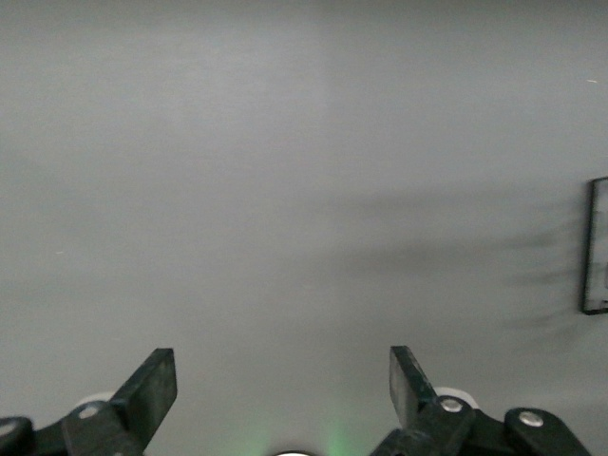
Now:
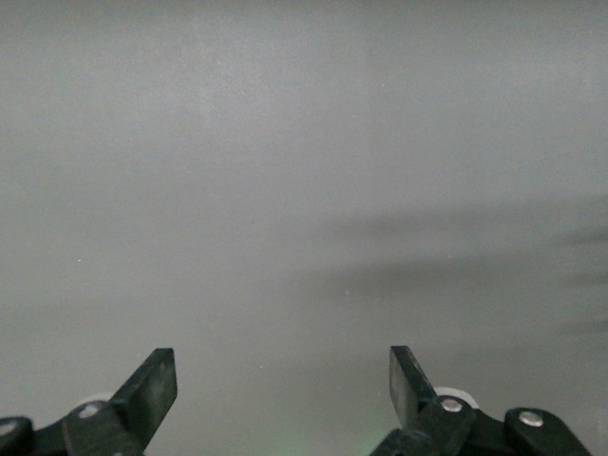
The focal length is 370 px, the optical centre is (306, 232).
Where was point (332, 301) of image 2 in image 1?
[295, 294]
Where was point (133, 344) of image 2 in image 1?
[113, 328]
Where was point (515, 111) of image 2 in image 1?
[465, 125]
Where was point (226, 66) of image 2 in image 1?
[198, 75]
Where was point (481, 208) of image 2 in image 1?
[433, 213]
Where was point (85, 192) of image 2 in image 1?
[66, 189]
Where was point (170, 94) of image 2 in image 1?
[145, 100]
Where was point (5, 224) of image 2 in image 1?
out of view
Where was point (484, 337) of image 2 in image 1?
[434, 329]
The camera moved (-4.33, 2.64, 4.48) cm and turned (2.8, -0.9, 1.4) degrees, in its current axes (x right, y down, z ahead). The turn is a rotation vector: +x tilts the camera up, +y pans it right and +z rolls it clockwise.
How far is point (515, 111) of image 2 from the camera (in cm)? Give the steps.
Same point in image 1: (465, 125)
Lens distortion: small
With the camera's turn undone = (465, 125) rotated by (-2.8, 0.9, -1.4) degrees = (467, 140)
Parallax in x = 467 − 515 = -48 px
Pixels from centre = 467 − 306 = 161 px
Depth = (focal length × move right − pixels from centre × move ahead) / parallax = (370 × (-4.33) − 161 × 4.48) / (-48) = (-1602.1 − 721.28) / (-48) = -2323.38 / (-48) = 48.4 cm
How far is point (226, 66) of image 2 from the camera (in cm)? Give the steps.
Same point in image 1: (198, 75)
Lens distortion: small
With the camera's turn undone = (198, 75) rotated by (-2.8, 0.9, -1.4) degrees = (203, 99)
Parallax in y = 99 − 66 = 33 px
Pixels from centre = 99 − 232 = -133 px
Depth = (focal length × move down − pixels from centre × move ahead) / parallax = (370 × 2.64 − (-133) × 4.48) / 33 = (976.8 − (-595.84)) / 33 = 1572.64 / 33 = 47.7 cm
